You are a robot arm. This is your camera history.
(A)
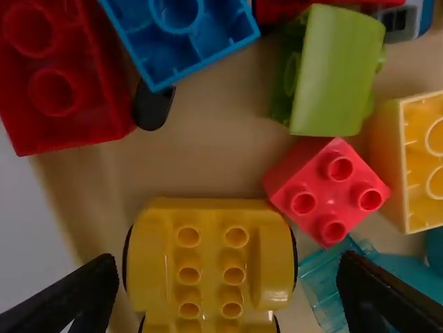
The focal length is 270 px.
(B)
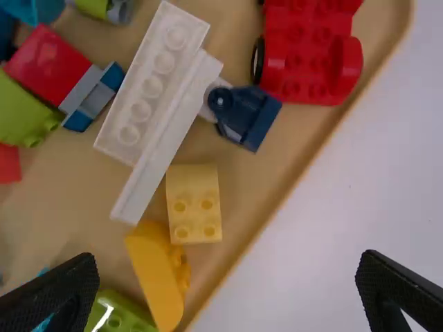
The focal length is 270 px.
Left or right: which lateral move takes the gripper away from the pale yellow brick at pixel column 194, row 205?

right

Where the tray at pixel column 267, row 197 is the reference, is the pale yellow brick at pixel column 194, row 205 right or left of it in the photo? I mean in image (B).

left

